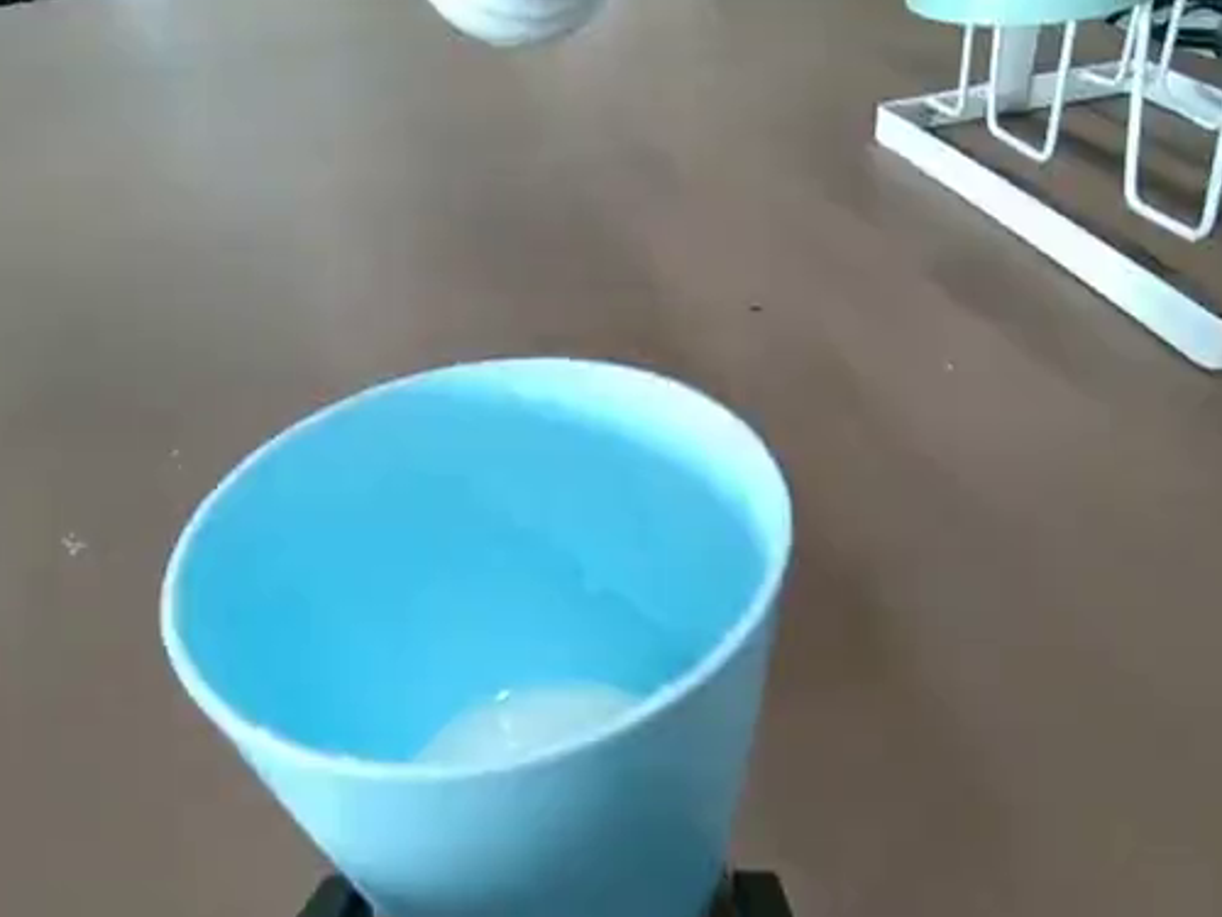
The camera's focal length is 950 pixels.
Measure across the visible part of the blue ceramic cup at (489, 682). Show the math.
Actual size ≈ 7.1 cm
Edge pixels: (318, 842), (757, 435)
Size in the image = √((757 − 318)² + (842 − 435)²) = 599 px
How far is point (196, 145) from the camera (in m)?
0.53
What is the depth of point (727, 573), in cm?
13.4
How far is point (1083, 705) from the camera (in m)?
0.19
